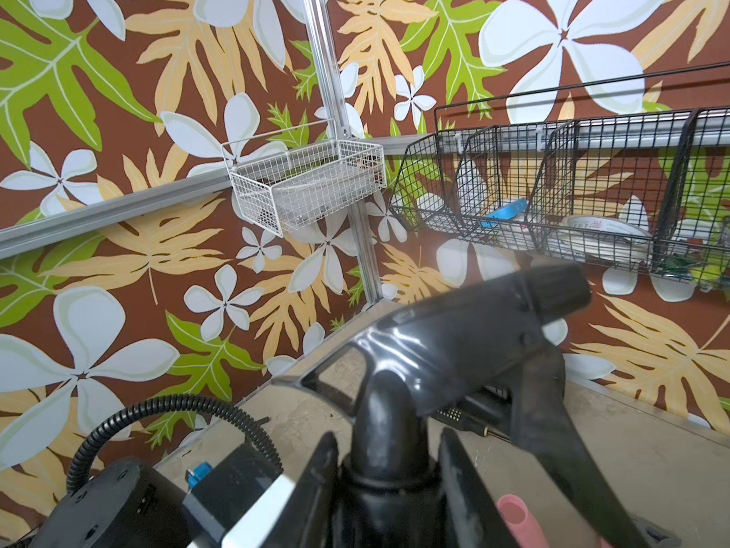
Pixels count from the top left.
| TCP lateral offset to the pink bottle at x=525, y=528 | right by 12 cm |
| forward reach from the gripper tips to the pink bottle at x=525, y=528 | 9 cm |
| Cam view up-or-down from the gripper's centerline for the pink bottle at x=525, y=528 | down |
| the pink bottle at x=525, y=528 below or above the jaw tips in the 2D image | below |
